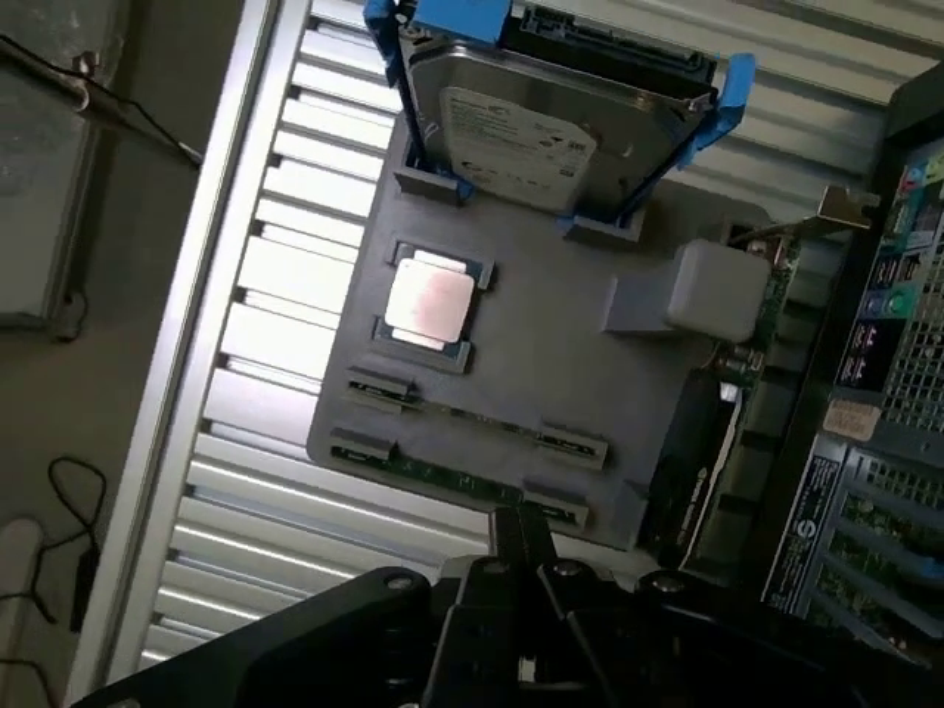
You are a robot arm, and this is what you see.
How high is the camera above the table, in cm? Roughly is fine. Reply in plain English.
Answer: It's 34 centimeters up.
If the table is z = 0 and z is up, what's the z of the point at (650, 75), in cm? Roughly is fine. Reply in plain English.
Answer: It's 16 centimeters up.
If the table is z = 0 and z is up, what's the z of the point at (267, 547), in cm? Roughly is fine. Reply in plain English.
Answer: Its height is 0 centimeters.
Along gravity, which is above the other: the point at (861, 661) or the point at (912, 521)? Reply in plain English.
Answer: It's the point at (861, 661).
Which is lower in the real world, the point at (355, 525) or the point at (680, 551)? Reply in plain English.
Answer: The point at (355, 525) is lower.
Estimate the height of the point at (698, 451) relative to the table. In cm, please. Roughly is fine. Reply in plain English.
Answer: Its height is 8 centimeters.
